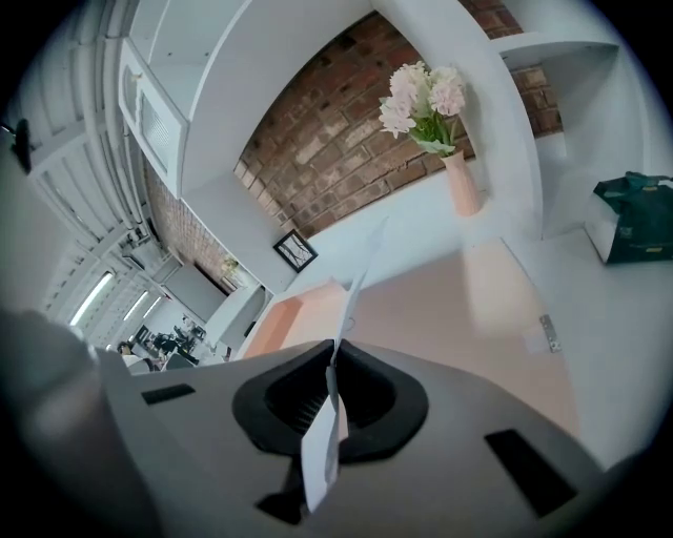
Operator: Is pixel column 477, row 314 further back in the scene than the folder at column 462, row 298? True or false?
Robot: False
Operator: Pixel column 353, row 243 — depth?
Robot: Looks like 54.7 cm.
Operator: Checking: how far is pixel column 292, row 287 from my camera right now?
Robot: Maybe 59.1 cm.
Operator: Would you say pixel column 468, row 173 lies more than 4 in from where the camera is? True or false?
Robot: True
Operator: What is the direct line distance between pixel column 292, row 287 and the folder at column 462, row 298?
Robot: Around 53.4 cm.
